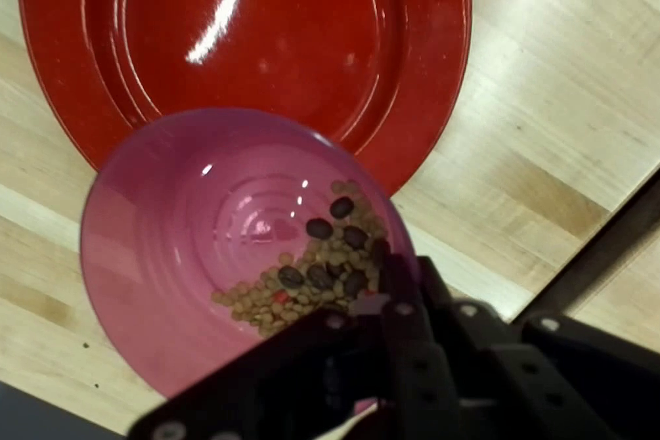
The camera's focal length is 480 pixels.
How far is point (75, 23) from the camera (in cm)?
29.0
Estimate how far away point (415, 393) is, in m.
0.088
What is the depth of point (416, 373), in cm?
9.4
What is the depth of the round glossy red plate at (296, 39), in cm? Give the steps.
Actual size ≈ 25.7 cm
Edges: (45, 97), (456, 97)
Apparent size = 456 − 45 = 411 px
Distance from the camera = focal length × actual size / apparent size = 480 × 25.7 / 411 = 30.0 cm
